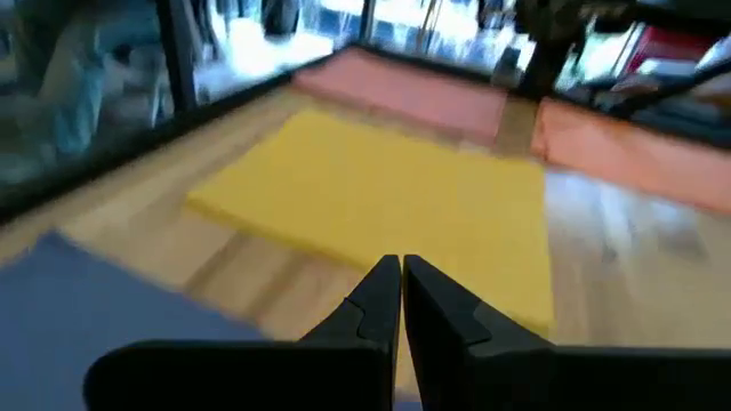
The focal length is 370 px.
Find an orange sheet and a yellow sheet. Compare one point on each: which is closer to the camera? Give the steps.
Orange sheet: pixel (359, 79), depth ≈ 62.9 cm
Yellow sheet: pixel (356, 192), depth ≈ 37.3 cm
Depths: 37.3 < 62.9
Answer: yellow sheet
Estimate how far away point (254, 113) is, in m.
0.49
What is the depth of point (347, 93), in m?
0.57
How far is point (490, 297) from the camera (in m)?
0.29
